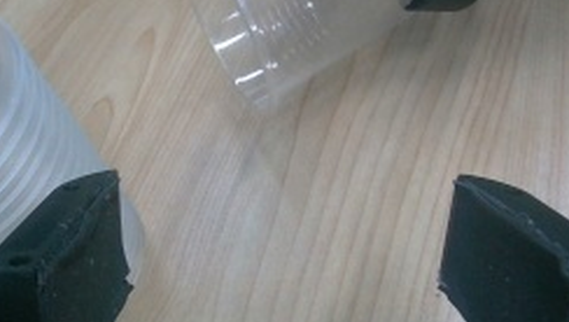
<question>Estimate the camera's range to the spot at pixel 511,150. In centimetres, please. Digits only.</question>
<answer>20.4</answer>
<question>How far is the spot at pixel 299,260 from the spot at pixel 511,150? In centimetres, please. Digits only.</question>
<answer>9.3</answer>
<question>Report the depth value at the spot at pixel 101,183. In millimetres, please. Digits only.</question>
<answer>94</answer>
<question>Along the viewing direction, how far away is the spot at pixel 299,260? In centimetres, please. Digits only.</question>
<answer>18.6</answer>
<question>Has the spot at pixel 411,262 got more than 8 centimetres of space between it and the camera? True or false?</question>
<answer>True</answer>
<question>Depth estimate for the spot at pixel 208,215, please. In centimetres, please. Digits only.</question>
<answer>20.0</answer>
